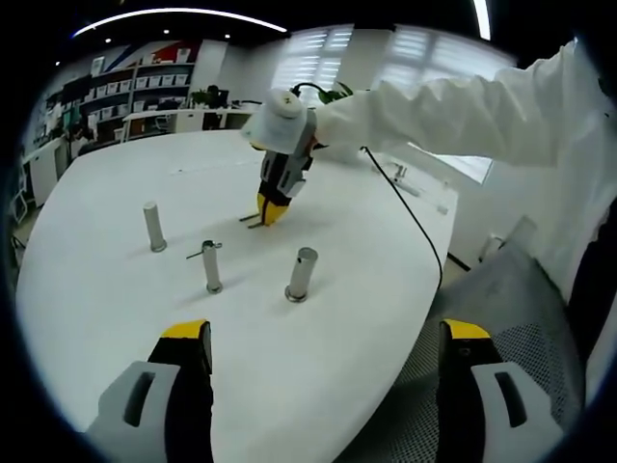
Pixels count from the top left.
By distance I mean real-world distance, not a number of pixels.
The Euclidean distance from the point at (282, 209) to the point at (381, 355) measures 23.9 centimeters.
The point at (252, 322) has a depth from the camera of 18.4 centimeters.
Between the point at (309, 179) and the point at (199, 138), the more distant from the lens is the point at (199, 138).
The point at (199, 138) lies at a distance from the point at (309, 179) of about 59.7 centimeters.
Measured from the camera, the closer of the point at (381, 355) and the point at (228, 184) is the point at (381, 355).
